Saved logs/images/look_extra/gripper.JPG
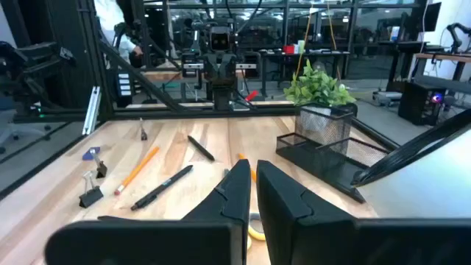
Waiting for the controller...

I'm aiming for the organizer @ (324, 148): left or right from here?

Right.

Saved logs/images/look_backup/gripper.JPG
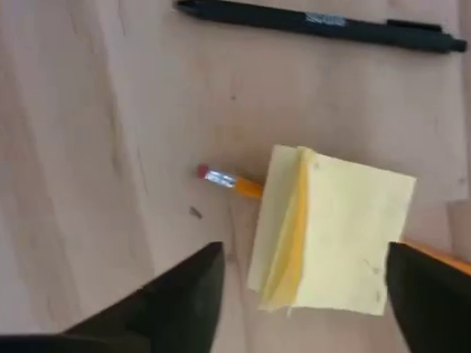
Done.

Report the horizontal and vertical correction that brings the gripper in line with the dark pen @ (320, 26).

Right 1.0 cm and up 7.1 cm.

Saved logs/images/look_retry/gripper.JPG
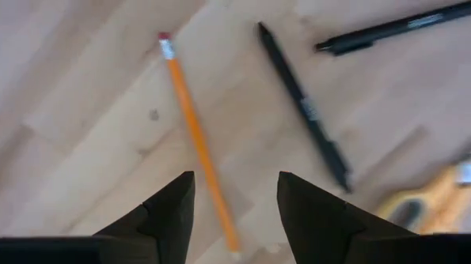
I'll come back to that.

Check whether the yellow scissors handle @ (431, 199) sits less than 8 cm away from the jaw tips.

No.

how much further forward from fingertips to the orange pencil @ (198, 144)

Around 8.8 cm.

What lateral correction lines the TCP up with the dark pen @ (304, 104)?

Right 5.4 cm.

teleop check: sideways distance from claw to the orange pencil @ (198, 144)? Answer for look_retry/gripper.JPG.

Left 2.4 cm.

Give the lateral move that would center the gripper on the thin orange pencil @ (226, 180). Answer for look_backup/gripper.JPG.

Left 3.7 cm.

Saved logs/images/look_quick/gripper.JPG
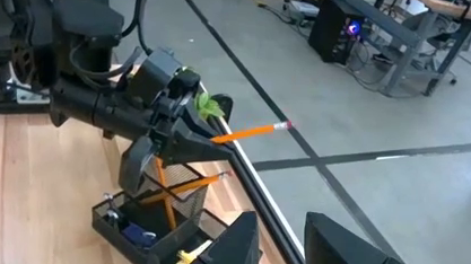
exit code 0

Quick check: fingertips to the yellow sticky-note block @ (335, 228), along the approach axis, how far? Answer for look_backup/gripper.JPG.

Around 6.4 cm.

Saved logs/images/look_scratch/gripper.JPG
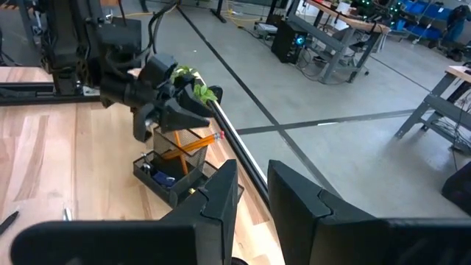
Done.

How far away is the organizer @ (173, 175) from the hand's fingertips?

Around 41.8 cm.

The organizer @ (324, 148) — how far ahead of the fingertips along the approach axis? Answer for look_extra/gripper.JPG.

Around 29.4 cm.

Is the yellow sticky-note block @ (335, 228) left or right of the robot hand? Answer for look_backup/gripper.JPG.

Right.

